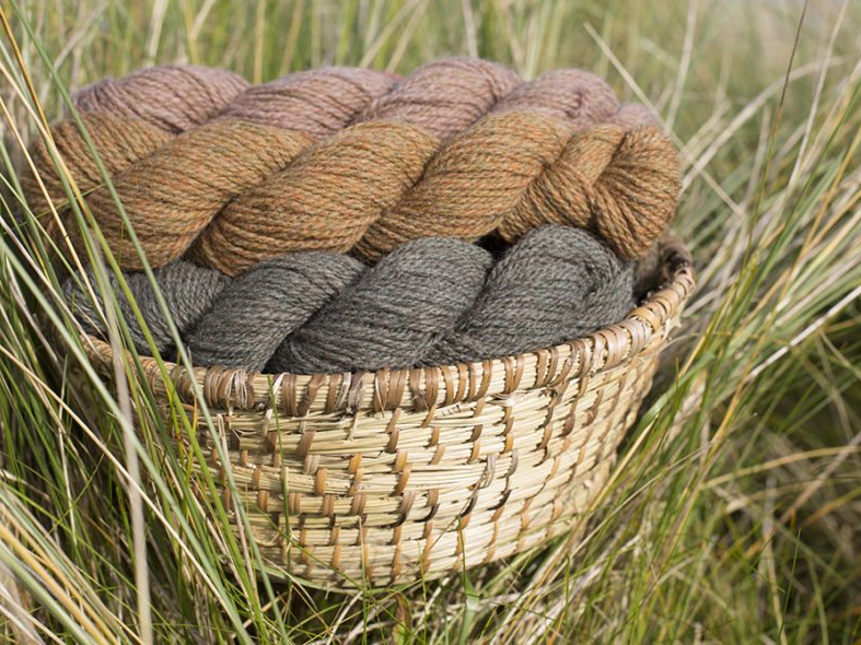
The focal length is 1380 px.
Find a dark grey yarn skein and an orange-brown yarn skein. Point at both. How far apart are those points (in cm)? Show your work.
Dark grey yarn skein: pixel (388, 304), depth ≈ 54.2 cm
Orange-brown yarn skein: pixel (361, 168), depth ≈ 56.6 cm
Difference in the image plane ≈ 5.7 cm
Depth difference = 56.6 - 54.2 = 2.4 cm
Total distance = √(difference in the image plane² + depth difference²) = √(5.7² + 2.4²) = 6.2 cm
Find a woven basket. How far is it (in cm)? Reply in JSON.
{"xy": [427, 447], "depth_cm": 55.5}
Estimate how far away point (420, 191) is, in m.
0.577
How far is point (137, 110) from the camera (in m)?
0.599
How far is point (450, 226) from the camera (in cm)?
57.4
